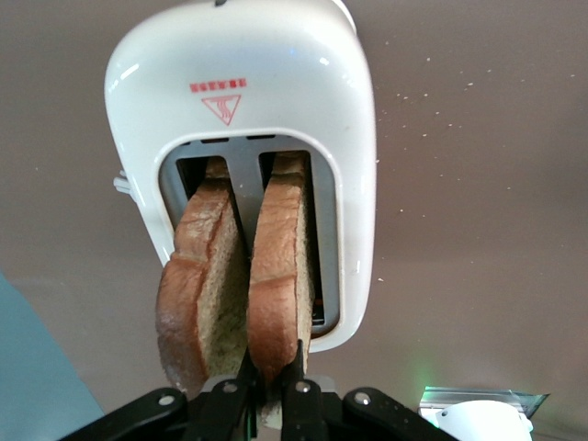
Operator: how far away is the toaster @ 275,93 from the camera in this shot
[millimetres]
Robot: 146 millimetres
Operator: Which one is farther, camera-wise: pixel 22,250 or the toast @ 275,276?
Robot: Pixel 22,250
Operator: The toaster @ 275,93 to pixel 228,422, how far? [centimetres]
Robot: 12 centimetres
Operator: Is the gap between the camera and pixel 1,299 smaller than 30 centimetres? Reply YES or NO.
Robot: NO
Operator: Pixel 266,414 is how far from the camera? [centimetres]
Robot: 14 centimetres
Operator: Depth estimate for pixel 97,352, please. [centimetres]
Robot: 55 centimetres
